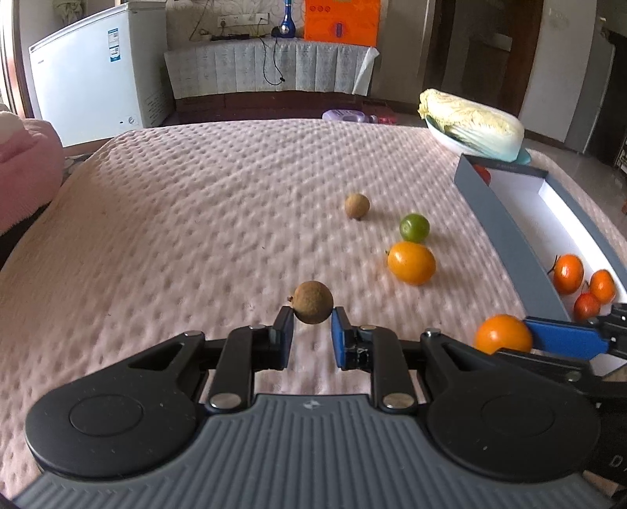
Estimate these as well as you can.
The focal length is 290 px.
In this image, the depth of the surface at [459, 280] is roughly 23cm.
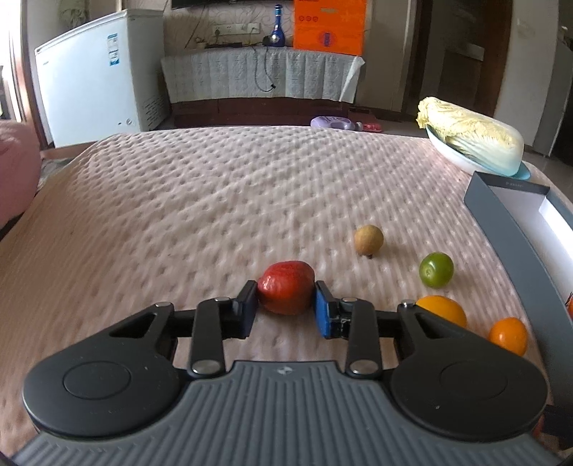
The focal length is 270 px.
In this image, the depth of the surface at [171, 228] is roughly 22cm.
